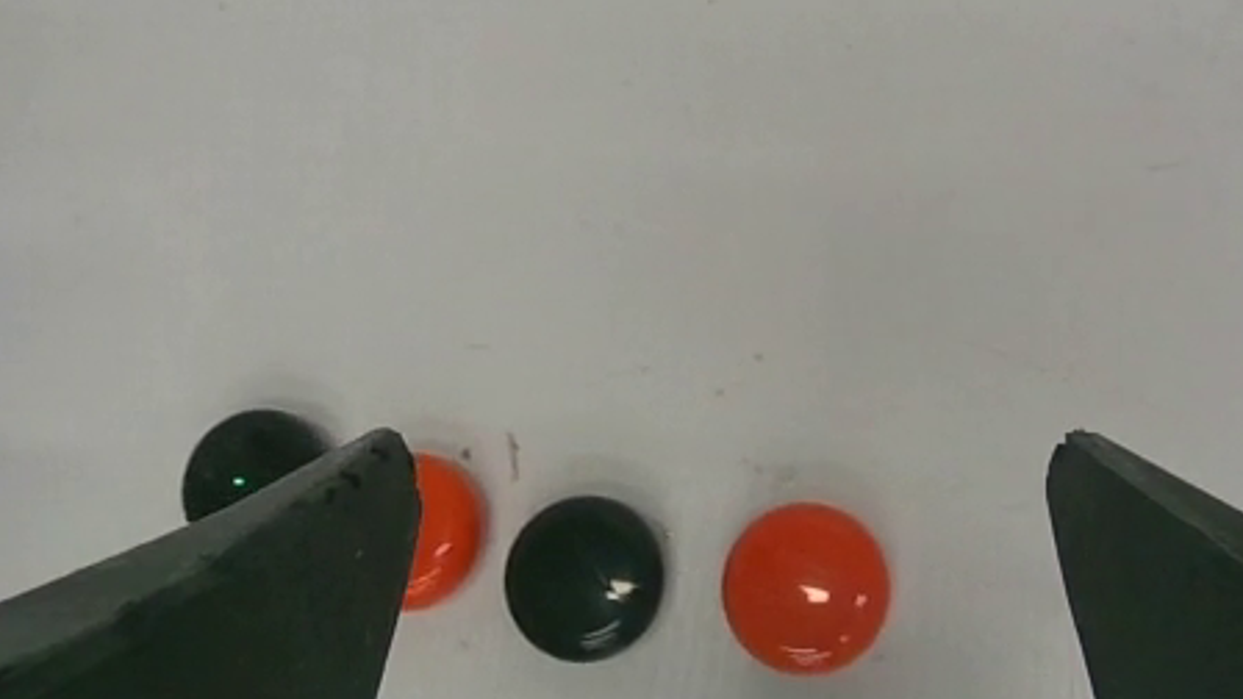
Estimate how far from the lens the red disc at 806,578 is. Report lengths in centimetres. 30.8
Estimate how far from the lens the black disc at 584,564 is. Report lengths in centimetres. 31.9
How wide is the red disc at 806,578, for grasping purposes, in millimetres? 48
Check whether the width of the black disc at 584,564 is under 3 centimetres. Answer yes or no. No
